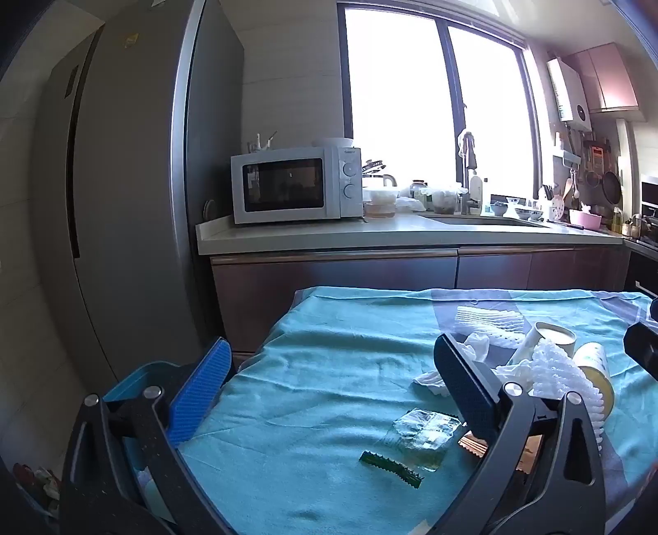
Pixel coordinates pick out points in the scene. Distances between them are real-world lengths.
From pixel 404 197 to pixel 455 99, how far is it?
0.752 metres

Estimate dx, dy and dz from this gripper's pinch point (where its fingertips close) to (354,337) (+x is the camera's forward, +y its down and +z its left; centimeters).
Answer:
(15.7, 4.8, -2.7)

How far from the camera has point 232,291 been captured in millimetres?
651

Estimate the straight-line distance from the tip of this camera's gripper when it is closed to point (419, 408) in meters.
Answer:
0.124

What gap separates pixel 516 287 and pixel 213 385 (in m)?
0.907

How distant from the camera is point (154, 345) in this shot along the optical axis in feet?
1.917

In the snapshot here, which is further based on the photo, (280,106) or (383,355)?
(280,106)

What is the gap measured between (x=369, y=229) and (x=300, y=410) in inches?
21.13

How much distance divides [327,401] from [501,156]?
5.663 feet

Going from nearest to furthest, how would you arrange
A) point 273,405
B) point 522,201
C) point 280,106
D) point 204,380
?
point 204,380 → point 273,405 → point 280,106 → point 522,201

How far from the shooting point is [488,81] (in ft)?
3.591

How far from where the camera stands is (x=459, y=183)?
113.8 cm

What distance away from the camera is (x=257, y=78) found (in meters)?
0.963

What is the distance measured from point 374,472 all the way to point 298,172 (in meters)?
0.791

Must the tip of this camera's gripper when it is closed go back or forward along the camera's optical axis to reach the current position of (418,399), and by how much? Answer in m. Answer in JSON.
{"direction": "forward", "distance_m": 0.062}

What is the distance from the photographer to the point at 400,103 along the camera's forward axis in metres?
1.147

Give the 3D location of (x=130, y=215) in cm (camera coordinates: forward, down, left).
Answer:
(48.7, -12.9, 51.4)

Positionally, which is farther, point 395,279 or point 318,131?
point 318,131

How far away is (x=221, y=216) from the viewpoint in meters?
0.823

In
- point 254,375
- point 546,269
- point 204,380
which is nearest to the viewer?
point 204,380

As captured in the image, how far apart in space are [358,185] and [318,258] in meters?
0.323

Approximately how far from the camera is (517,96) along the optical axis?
1.117m

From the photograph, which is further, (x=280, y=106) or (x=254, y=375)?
(x=280, y=106)

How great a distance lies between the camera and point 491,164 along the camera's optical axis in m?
1.261

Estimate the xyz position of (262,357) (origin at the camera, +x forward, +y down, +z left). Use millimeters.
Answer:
(256, 100, 75)

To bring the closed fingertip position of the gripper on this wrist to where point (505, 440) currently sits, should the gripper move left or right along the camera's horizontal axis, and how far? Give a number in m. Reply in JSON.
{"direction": "right", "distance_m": 0.042}

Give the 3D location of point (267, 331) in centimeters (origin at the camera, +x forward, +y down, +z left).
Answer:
(68.7, 18.6, 18.3)
